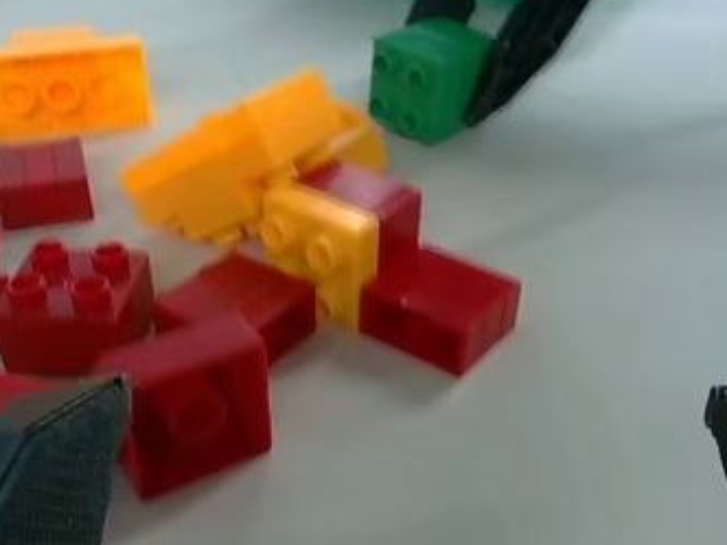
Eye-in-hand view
(1) What depth would a depth sensor at the camera report for the point at [198, 513] (millimetres)? Roughly is fine. Tell me briefly.
Solution: Around 175 millimeters.
(2) Is the point at [84, 465] set back farther from the camera than the point at [417, 451]? (Y/N)
Solution: N
(3) Give an estimate of the distance between the point at [84, 465] and the point at [425, 349]. In millimetres, please. Roughly is fine. Tell me briefly.
Solution: Around 139 millimeters.
(4) Which has the lower depth value, the point at [167, 469] or the point at [425, 349]? Tell me briefly.
Solution: The point at [167, 469], it seems.
(5) What's nearer the camera in this picture, the point at [250, 406] or the point at [555, 33]? Answer in a sentence.
Solution: Pretty sure it's the point at [250, 406].
